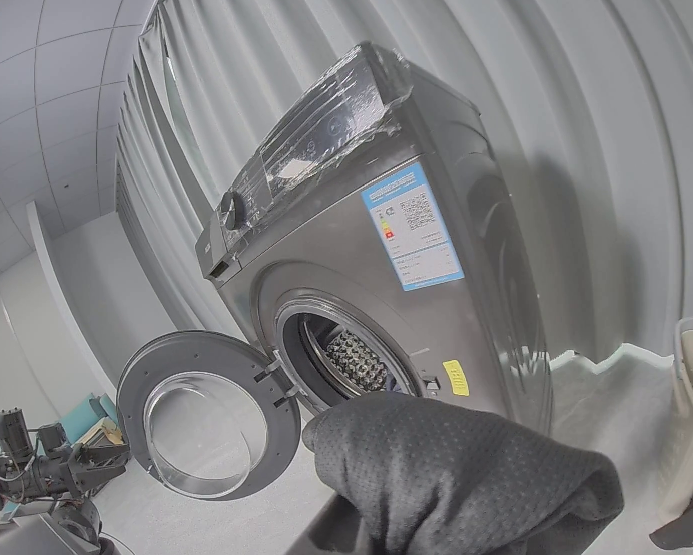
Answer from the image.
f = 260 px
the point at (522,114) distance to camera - 0.542 m
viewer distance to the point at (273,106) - 0.967 m
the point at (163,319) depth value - 3.500 m
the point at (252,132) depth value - 1.072 m
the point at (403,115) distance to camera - 0.199 m
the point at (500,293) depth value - 0.265 m
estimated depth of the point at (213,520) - 0.750 m
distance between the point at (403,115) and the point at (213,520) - 1.388 m
